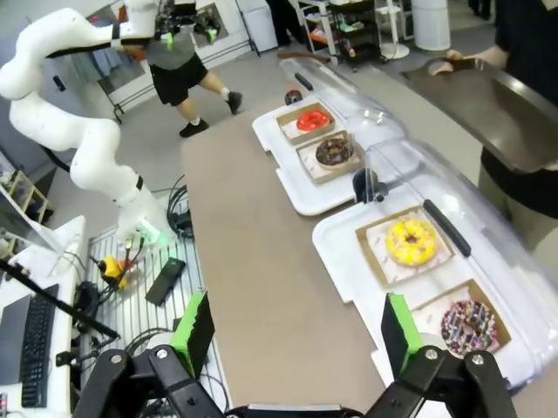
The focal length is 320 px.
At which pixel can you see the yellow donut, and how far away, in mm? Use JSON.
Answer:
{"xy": [411, 241], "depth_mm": 544}

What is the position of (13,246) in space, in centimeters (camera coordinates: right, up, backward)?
(-236.5, -26.5, -209.9)

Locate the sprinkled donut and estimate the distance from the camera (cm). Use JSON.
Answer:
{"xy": [469, 324], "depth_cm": 40.1}

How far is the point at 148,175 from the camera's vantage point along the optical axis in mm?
2378

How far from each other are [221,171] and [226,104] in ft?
6.985

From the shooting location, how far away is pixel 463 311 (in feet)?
1.357

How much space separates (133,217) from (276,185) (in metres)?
0.460

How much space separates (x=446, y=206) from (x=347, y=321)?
25.5 centimetres

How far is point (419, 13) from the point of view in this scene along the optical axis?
2.441m

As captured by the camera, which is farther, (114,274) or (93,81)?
(93,81)

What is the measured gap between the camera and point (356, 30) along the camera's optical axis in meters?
2.481

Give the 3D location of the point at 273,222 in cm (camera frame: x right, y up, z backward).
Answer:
(-1.4, -1.4, -69.4)

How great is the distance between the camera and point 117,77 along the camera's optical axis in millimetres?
3149

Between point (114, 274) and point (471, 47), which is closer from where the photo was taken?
point (114, 274)

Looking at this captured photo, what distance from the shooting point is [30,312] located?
0.814 metres

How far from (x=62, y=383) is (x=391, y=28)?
11.265ft

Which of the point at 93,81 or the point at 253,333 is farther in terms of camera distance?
the point at 93,81

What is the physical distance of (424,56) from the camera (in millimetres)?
2613

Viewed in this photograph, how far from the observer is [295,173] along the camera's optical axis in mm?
759
